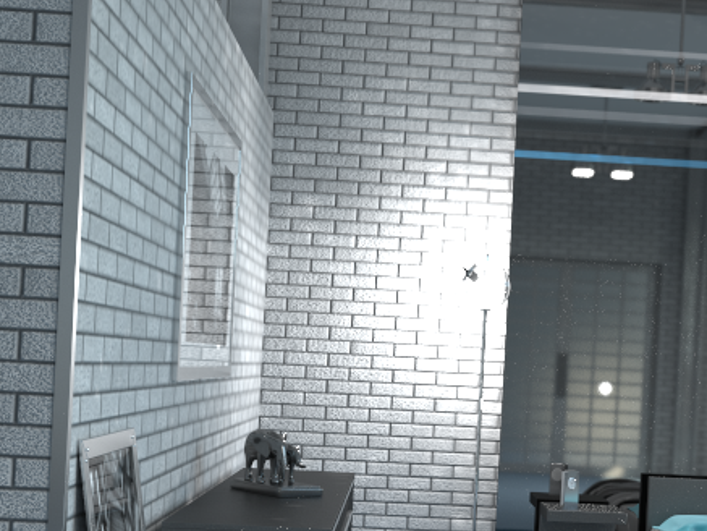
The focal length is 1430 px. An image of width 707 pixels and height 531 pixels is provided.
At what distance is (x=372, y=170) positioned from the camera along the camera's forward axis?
786cm

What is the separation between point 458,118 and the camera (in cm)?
786

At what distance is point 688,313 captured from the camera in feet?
24.9

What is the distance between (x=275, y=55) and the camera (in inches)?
312

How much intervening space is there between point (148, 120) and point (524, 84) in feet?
12.7

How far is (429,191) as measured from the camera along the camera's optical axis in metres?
7.84

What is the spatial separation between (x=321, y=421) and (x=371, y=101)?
1.75 metres

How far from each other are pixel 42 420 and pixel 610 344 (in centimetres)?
477

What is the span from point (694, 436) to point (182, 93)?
12.9ft

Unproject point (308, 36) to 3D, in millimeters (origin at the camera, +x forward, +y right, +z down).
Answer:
(7918, -235, -1227)

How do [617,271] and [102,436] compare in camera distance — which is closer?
[102,436]

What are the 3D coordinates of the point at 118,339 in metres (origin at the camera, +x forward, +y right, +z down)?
(3.88, -0.62, 0.20)

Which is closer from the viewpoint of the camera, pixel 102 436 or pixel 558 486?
pixel 102 436

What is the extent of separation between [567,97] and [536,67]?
23 centimetres

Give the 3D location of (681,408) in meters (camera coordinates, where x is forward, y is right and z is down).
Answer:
(7.56, 1.76, 0.76)

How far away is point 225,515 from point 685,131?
160 inches

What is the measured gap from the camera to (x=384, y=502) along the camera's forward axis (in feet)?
25.4

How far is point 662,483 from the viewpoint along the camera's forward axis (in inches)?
291

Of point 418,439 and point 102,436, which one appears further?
point 418,439

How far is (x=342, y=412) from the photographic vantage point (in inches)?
306

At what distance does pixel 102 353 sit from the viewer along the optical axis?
368cm
